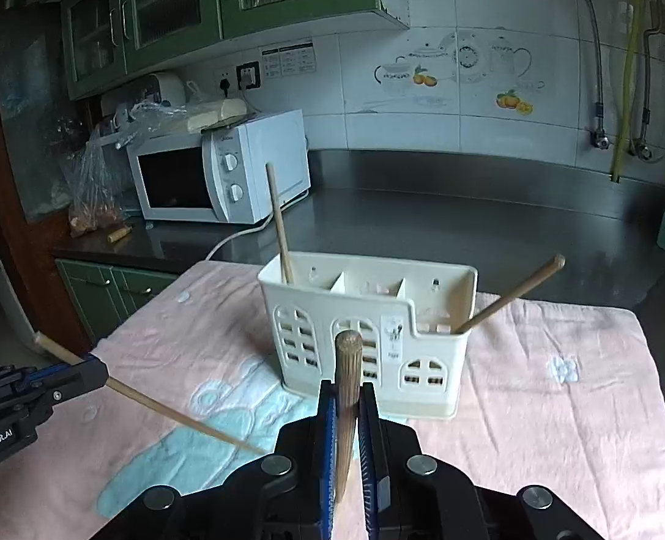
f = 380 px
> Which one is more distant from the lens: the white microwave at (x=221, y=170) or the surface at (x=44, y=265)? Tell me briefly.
The surface at (x=44, y=265) is further away.
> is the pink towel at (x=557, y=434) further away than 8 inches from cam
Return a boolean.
True
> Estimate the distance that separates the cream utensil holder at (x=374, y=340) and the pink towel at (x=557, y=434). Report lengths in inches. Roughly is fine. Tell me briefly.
Just about 9 inches.
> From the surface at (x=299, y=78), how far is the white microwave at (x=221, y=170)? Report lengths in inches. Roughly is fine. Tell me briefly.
The distance is about 17 inches.
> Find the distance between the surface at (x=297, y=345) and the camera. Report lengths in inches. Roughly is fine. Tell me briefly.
Close to 14 inches.
